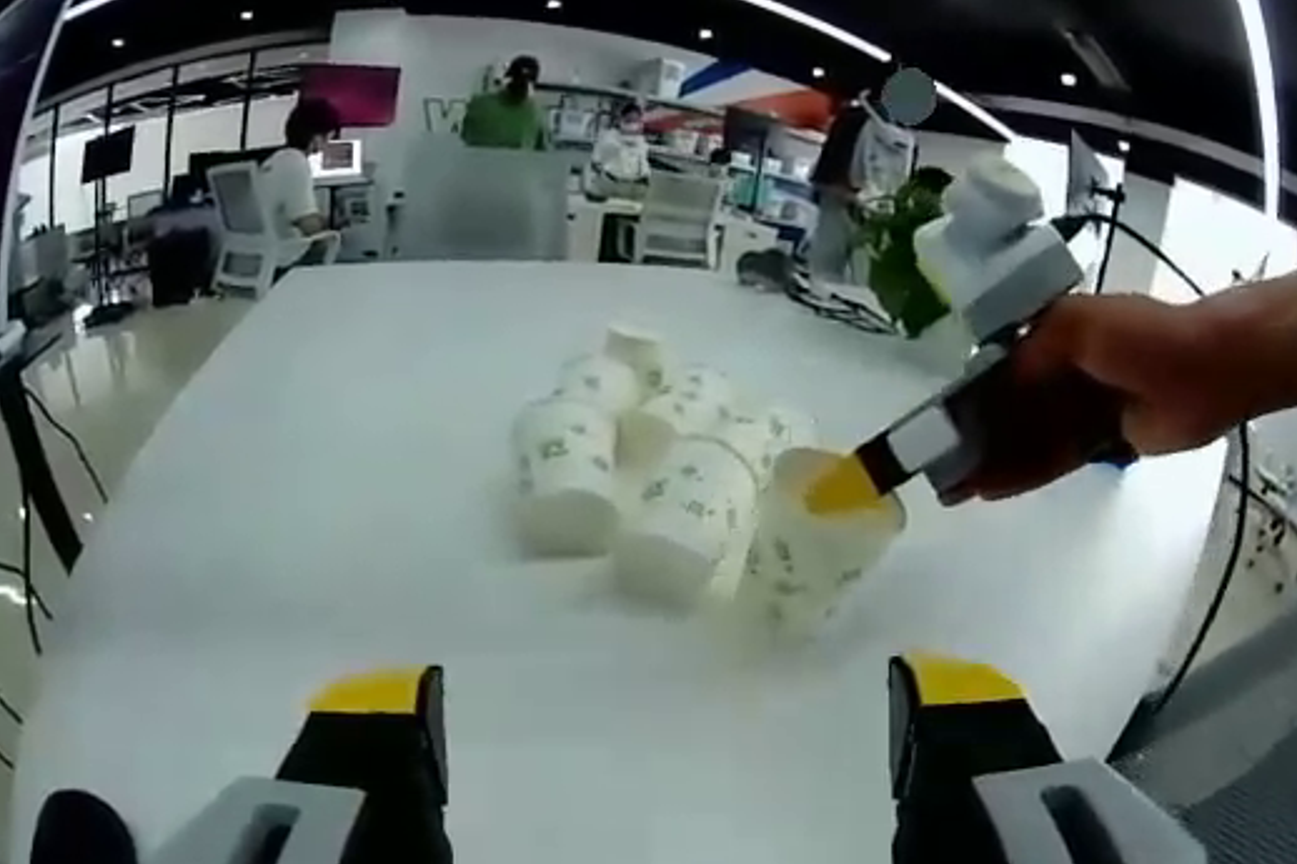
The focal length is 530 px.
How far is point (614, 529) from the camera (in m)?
0.333
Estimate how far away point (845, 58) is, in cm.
439.6
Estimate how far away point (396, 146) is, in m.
3.531
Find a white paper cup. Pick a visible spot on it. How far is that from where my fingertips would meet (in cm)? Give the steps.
Where the fingertips would meet: pixel (655, 628), depth ≈ 12.4 cm
White paper cup: pixel (692, 522), depth ≈ 27.5 cm
Ahead = object depth − fingertip depth = 27.5 − 12.4 = 15.1 cm
Right of the fingertips ≈ 1.7 cm
Down from the fingertips ≈ 0.1 cm
Total distance = √(ahead² + right² + down²) = √(15.1² + 1.7² + 0.1²) = 15.2 cm
